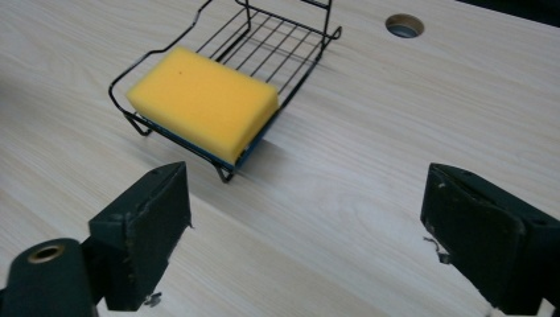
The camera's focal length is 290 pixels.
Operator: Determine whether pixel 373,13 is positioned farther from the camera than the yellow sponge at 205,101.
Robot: Yep
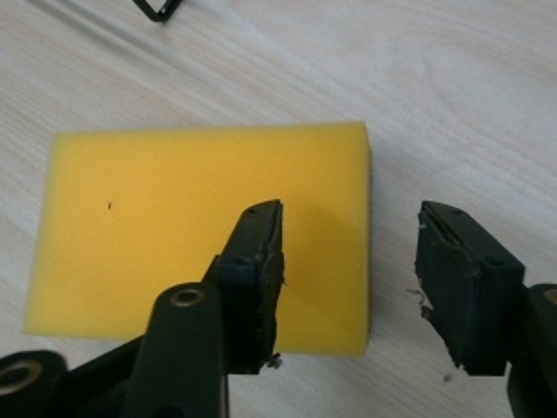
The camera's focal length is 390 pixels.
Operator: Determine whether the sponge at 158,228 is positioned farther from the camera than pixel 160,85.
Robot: Nope
